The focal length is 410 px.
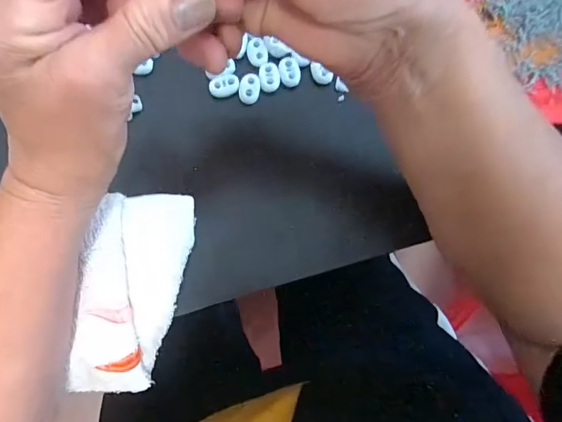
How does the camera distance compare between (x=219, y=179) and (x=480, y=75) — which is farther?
(x=219, y=179)

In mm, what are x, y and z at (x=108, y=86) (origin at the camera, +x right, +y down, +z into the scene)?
(-68, -49, 154)

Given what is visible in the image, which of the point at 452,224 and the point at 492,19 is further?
the point at 492,19

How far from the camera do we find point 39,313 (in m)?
0.186

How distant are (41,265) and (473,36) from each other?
223 millimetres

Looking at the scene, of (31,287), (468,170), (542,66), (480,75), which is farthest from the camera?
(542,66)

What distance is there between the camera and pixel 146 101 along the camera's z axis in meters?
0.293

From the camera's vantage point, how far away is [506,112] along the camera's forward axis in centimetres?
21.2

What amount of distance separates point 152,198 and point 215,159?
5.8cm

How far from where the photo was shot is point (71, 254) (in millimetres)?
197

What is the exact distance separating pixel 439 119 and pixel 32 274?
211mm

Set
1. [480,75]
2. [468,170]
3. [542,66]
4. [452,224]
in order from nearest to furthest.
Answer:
1. [480,75]
2. [468,170]
3. [452,224]
4. [542,66]

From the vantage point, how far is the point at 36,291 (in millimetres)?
183

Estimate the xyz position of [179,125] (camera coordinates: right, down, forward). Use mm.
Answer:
(-76, -63, 297)

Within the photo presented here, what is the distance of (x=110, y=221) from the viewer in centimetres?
24.4

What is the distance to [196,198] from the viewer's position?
0.293 metres

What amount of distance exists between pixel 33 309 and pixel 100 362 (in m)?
0.073

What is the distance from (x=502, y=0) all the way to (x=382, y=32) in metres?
0.210

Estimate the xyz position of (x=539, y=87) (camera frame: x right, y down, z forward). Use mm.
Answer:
(184, -91, 331)

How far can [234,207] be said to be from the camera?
0.968 feet

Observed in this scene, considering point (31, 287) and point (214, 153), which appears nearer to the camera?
point (31, 287)

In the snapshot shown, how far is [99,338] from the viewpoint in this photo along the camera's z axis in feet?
0.773

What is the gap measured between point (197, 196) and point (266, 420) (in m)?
0.177
